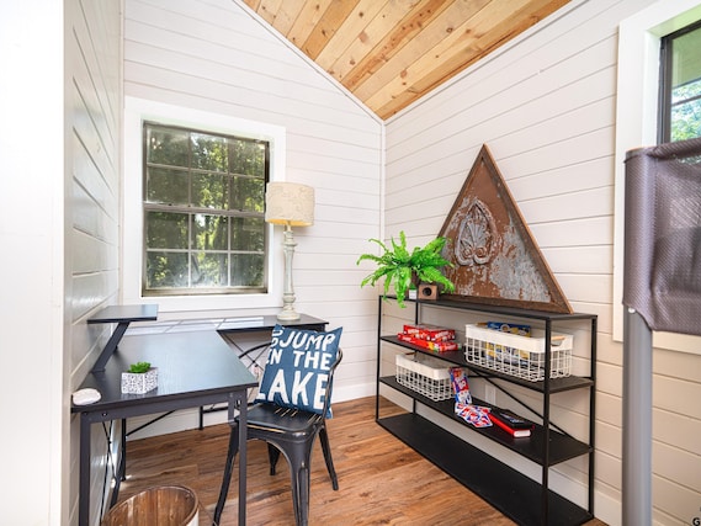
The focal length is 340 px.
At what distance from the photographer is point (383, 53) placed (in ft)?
8.60

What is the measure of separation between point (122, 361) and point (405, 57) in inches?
104

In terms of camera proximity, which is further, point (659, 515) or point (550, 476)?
point (550, 476)

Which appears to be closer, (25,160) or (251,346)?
(25,160)

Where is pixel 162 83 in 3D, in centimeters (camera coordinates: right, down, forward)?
(-135, -129, 243)

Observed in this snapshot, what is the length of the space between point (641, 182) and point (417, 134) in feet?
8.02

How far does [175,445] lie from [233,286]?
3.82 ft

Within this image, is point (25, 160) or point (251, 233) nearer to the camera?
point (25, 160)

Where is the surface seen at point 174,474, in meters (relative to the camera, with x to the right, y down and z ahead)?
(-1.03, 1.23, 1.98)

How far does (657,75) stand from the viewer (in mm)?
1571

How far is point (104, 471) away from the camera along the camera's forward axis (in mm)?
1624

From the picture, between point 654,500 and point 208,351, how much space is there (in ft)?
7.06

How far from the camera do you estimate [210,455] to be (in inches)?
86.7

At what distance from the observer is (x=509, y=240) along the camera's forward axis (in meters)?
2.08

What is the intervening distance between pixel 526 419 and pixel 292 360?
1.41 m

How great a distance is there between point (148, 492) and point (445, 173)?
8.26 ft

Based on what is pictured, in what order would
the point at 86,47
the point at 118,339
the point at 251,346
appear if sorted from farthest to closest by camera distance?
the point at 251,346
the point at 118,339
the point at 86,47

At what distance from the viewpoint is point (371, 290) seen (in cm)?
326

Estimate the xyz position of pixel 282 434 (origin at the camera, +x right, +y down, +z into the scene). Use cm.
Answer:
(-30, 76, 153)

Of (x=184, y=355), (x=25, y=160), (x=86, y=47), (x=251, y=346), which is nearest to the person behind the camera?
(x=25, y=160)

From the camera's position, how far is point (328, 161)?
3058 millimetres

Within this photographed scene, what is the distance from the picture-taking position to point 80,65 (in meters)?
1.03

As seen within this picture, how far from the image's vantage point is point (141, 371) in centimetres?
115
